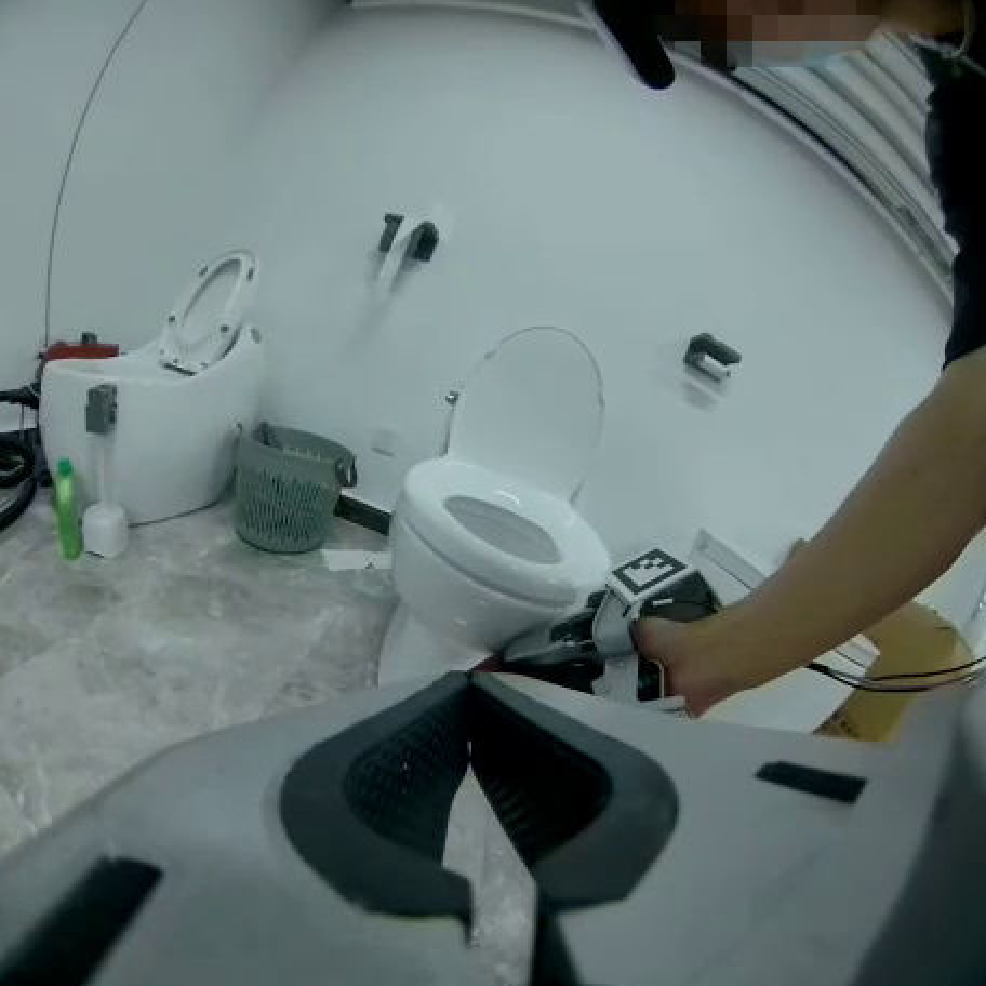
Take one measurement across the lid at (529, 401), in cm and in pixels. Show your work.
Physical size: about 34.7 cm
Endpoints: (467, 379), (599, 427)
Size in the image = sqrt((599 - 467)^2 + (427 - 379)^2) = 140 px
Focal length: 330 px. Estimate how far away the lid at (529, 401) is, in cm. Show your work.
Depth = focal length * physical size / size in the image = 330 * 34.7 / 140 = 81.8 cm
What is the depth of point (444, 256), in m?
0.963
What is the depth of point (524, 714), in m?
0.079
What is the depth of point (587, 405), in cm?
76.2
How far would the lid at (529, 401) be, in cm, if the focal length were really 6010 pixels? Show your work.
Depth = focal length * physical size / size in the image = 6010 * 34.7 / 140 = 1489.6 cm
